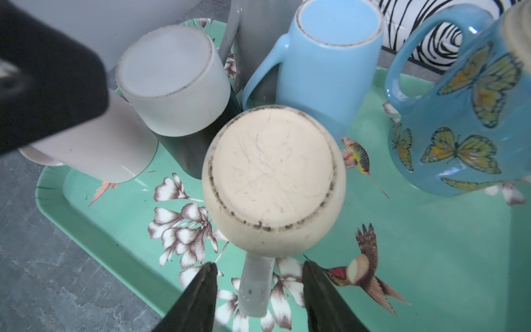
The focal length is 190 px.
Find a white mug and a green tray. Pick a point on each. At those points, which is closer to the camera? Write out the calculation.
White mug: at (275, 178), depth ~ 9.6 cm
Green tray: at (454, 244), depth ~ 16.0 cm
Comparison: 9.6 < 16.0
Closer to the camera: white mug
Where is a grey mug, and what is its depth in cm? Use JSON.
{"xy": [259, 22], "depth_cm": 15.9}
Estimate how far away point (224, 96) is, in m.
0.138
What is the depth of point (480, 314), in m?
0.142
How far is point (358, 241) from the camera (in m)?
0.166
